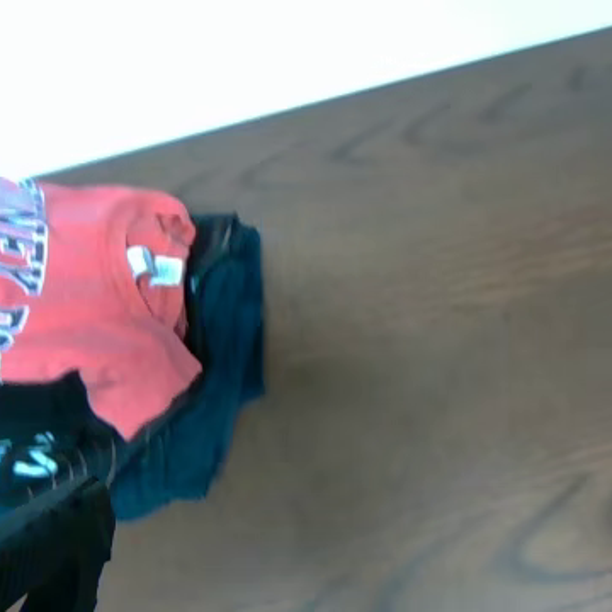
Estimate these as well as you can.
**How much approach distance remains between the fingertips and the black garment at column 31, row 424?
a) 25.8 centimetres
b) 41.0 centimetres
c) 16.3 centimetres
d) 65.0 centimetres**
a

**How much approach distance remains between the fingertips and the red cloth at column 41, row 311?
a) 3.7 centimetres
b) 14.4 centimetres
c) 7.4 centimetres
d) 28.3 centimetres**
d

**can u tell if the red cloth is left or right of gripper
a) right
b) left**
b

**For alignment with the black garment at column 31, row 424, is a rightward move of the end effector required?
a) Yes
b) No**
b

